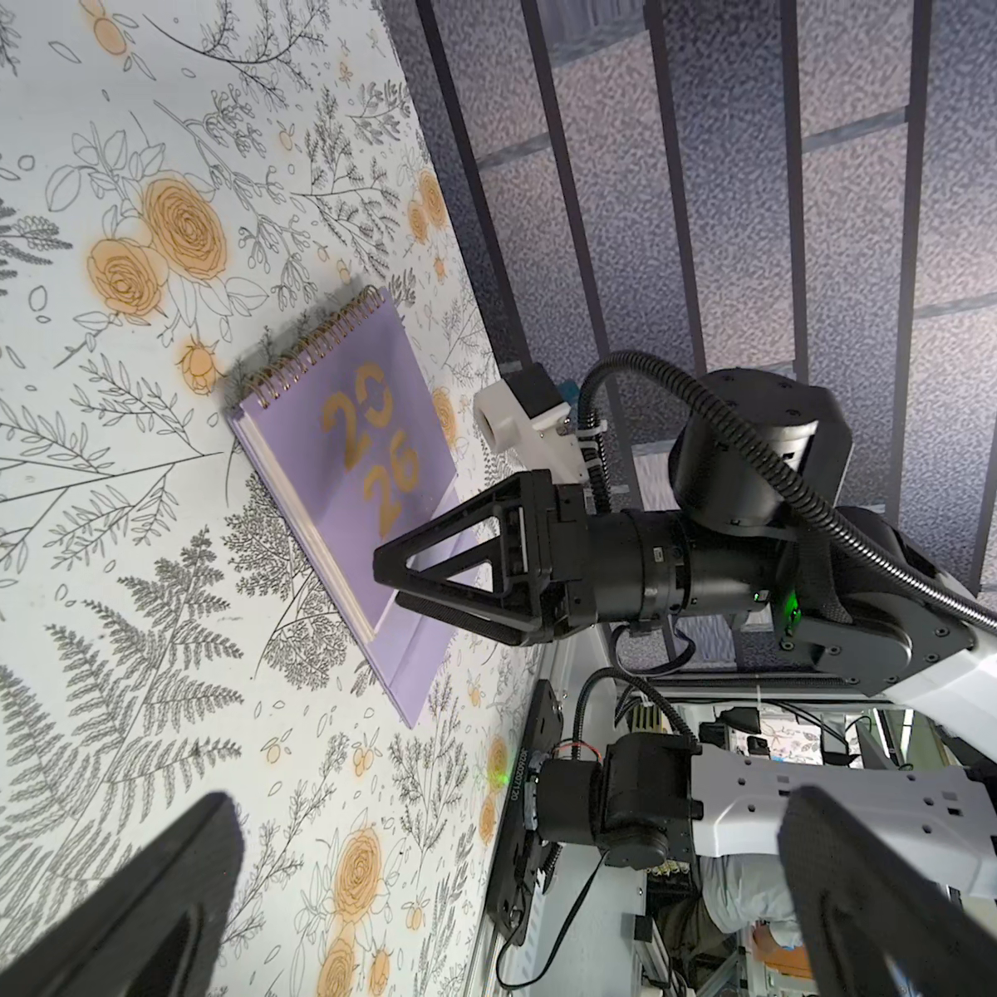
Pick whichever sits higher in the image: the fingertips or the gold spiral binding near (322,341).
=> the gold spiral binding near (322,341)
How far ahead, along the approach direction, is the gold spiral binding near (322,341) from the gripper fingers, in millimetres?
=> about 239 mm
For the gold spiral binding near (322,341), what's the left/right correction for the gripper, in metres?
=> left by 0.097 m
